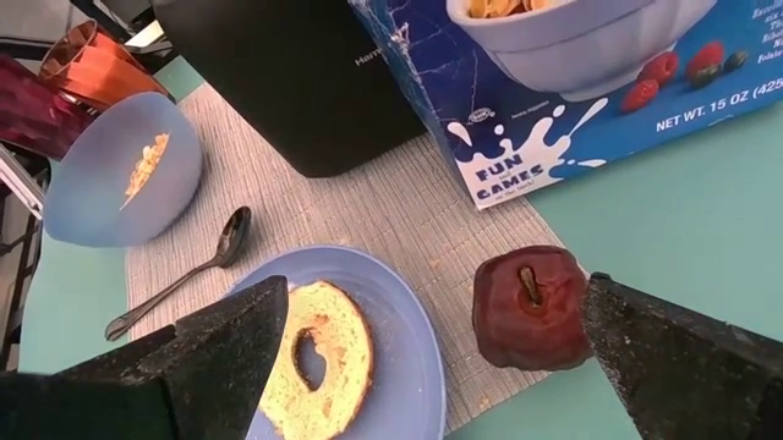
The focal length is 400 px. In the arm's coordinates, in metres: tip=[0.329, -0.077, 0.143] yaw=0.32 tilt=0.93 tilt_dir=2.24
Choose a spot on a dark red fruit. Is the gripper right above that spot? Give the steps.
Dark red fruit: pixel (532, 309)
Spot straight below the gripper: (492, 344)
Gap right in the picture ≈ 0.020 m
Gap up in the picture ≈ 0.012 m
Picture right, in the arm's axes = (cos(yaw), sin(yaw)) = (cos(0.32), sin(0.32)) = (0.949, 0.315)
Picture up, in the arm's axes = (-sin(yaw), cos(yaw)) = (-0.315, 0.949)
Move = gap right * picture right + gap up * picture up = 0.020 * (0.949, 0.315) + 0.012 * (-0.315, 0.949) = (0.015, 0.018) m
New position = tip + move = (0.329, -0.077) + (0.015, 0.018) = (0.344, -0.059) m
Length of the move = sqrt(0.015^2 + 0.018^2) = 0.023 m
Lined up (within 0.02 m)? 0.023 >= 0.02, so no
